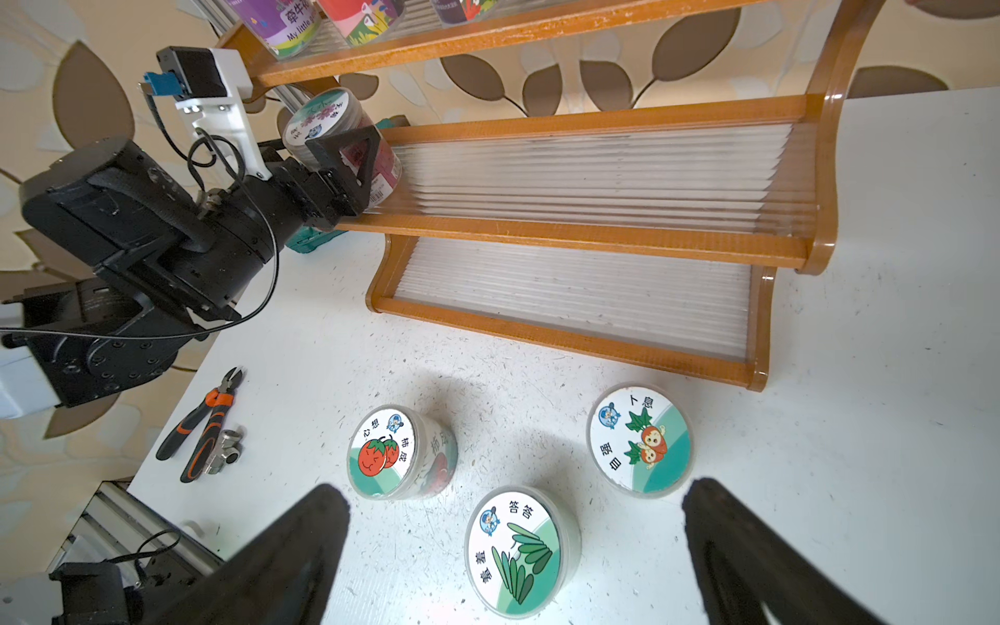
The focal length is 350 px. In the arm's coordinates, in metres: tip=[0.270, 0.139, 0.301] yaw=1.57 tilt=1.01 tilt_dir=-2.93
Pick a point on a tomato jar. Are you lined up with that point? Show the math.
Tomato jar: pixel (382, 454)
Going straight down, the gripper lands at: (605, 514)
Gap right in the image: about -0.202 m
Gap up in the image: about 0.045 m
Image right, in the arm's axes = (cos(yaw), sin(yaw)) = (cos(1.57), sin(1.57)) = (0.001, 1.000)
Image up, in the arm's axes = (-sin(yaw), cos(yaw)) = (-1.000, 0.001)
Move = gap right * image right + gap up * image up = -0.202 * (0.001, 1.000) + 0.045 * (-1.000, 0.001) = (-0.045, -0.202) m
New position = tip + move = (0.270, 0.139) + (-0.045, -0.202) = (0.225, -0.063) m
Length of the move = sqrt((-0.045)^2 + (-0.202)^2) = 0.207 m
Lined up (within 0.02 m)? 0.207 >= 0.02, so no
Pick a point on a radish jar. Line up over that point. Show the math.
Radish jar: pixel (639, 438)
Going straight down, the gripper lands at: (605, 514)
Gap right in the image: about 0.039 m
Gap up in the image: about 0.049 m
Image right, in the arm's axes = (cos(yaw), sin(yaw)) = (cos(1.57), sin(1.57)) = (0.001, 1.000)
Image up, in the arm's axes = (-sin(yaw), cos(yaw)) = (-1.000, 0.001)
Move = gap right * image right + gap up * image up = 0.039 * (0.001, 1.000) + 0.049 * (-1.000, 0.001) = (-0.049, 0.039) m
New position = tip + move = (0.270, 0.139) + (-0.049, 0.039) = (0.221, 0.178) m
Length of the move = sqrt((-0.049)^2 + 0.039^2) = 0.063 m
Lined up to begin with (within 0.02 m)? 0.063 >= 0.02, so no
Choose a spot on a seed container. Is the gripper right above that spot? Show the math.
Seed container: pixel (320, 121)
Going straight down, the gripper lands at: (605, 514)
Gap right in the image: about -0.216 m
Gap up in the image: about 0.313 m
Image right, in the arm's axes = (cos(yaw), sin(yaw)) = (cos(1.57), sin(1.57)) = (0.001, 1.000)
Image up, in the arm's axes = (-sin(yaw), cos(yaw)) = (-1.000, 0.001)
Move = gap right * image right + gap up * image up = -0.216 * (0.001, 1.000) + 0.313 * (-1.000, 0.001) = (-0.313, -0.216) m
New position = tip + move = (0.270, 0.139) + (-0.313, -0.216) = (-0.043, -0.077) m
Length of the move = sqrt((-0.313)^2 + (-0.216)^2) = 0.380 m
Lined up (within 0.02 m)? 0.380 >= 0.02, so no
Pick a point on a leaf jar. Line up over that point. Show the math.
Leaf jar: pixel (513, 552)
Going straight down, the gripper lands at: (605, 514)
Gap right in the image: about -0.066 m
Gap up in the image: about -0.025 m
Image right, in the arm's axes = (cos(yaw), sin(yaw)) = (cos(1.57), sin(1.57)) = (0.001, 1.000)
Image up, in the arm's axes = (-sin(yaw), cos(yaw)) = (-1.000, 0.001)
Move = gap right * image right + gap up * image up = -0.066 * (0.001, 1.000) + (-0.025) * (-1.000, 0.001) = (0.025, -0.066) m
New position = tip + move = (0.270, 0.139) + (0.025, -0.066) = (0.295, 0.073) m
Length of the move = sqrt(0.025^2 + (-0.066)^2) = 0.071 m
Lined up to begin with (within 0.02 m)? 0.071 >= 0.02, so no
